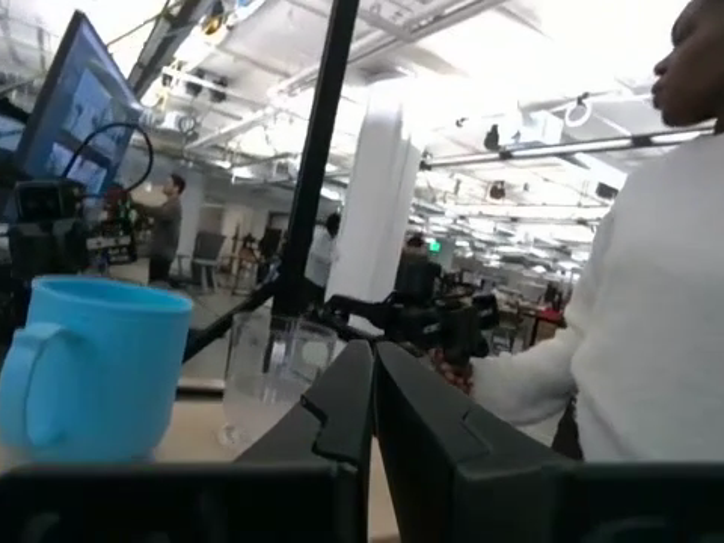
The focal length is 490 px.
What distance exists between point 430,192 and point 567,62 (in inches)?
70.06

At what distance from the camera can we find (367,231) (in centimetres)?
375.2

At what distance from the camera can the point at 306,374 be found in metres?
0.342

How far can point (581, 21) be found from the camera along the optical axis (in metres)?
3.335

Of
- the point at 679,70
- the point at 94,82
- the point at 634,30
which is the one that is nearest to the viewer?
the point at 679,70

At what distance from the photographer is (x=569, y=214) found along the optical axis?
16.740 feet

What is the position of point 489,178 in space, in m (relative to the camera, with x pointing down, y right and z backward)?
(-0.958, 1.306, -5.159)

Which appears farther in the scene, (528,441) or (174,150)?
(174,150)

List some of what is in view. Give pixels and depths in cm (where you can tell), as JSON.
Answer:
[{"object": "clear cup", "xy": [272, 370]}, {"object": "mug", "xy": [89, 370], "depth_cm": 23.9}, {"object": "white sleeve", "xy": [539, 380]}]

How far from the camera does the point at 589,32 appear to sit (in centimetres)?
342.3

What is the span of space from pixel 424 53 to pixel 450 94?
1.799 ft

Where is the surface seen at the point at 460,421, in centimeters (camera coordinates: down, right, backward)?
(2.1, 1.4, -6.9)

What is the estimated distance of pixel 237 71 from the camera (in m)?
4.880

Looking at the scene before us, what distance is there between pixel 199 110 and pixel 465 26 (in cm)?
280.6

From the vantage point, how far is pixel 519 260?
5.167m

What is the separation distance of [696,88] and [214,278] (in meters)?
4.596

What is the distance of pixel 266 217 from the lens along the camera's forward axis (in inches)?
194.00

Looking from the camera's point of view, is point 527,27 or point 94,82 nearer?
point 94,82
